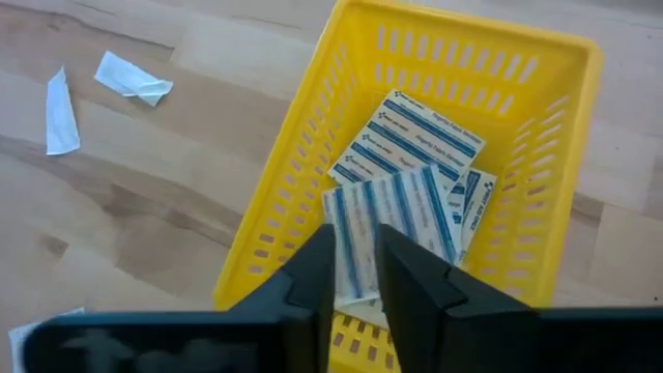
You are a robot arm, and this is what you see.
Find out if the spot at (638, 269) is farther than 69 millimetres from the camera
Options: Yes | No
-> Yes
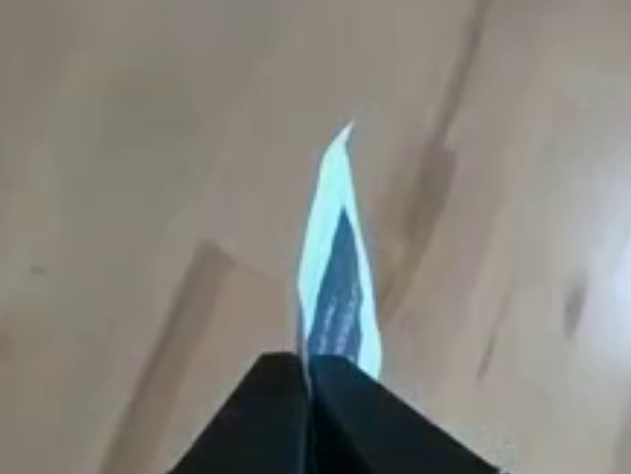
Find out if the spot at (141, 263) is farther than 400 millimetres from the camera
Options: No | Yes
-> No
